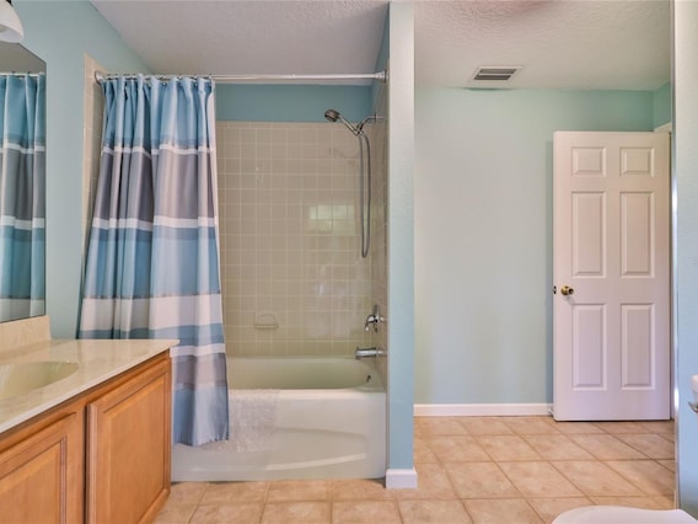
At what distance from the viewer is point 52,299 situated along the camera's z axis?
5.58ft

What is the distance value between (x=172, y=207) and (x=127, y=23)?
42.7 inches

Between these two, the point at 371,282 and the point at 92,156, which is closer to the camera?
the point at 92,156

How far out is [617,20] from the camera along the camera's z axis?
2084 mm

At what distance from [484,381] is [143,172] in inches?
103

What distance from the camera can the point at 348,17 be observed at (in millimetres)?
2032

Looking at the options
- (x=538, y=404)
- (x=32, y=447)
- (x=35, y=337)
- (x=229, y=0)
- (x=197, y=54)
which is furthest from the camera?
(x=538, y=404)

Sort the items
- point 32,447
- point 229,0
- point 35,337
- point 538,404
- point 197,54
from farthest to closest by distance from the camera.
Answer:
1. point 538,404
2. point 197,54
3. point 229,0
4. point 35,337
5. point 32,447

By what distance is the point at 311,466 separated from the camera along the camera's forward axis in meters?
1.97

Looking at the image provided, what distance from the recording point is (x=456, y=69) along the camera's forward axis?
2565 millimetres

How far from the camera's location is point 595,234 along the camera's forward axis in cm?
274

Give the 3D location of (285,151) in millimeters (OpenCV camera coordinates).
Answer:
(-464, -804, 2813)

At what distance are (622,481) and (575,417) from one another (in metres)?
0.76

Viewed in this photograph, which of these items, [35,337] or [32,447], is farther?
[35,337]

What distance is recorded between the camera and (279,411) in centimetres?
196

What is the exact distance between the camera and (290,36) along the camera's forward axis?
2.21 m

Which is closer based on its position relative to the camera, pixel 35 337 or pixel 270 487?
pixel 35 337

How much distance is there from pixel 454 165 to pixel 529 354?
1.51 m

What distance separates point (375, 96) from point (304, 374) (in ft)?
6.32

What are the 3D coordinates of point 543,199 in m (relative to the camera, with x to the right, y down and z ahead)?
(1.44, -0.46, 2.87)

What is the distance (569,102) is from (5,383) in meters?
3.57

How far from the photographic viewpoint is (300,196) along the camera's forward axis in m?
2.83

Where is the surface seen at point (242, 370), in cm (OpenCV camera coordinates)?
(-73, 74, 261)
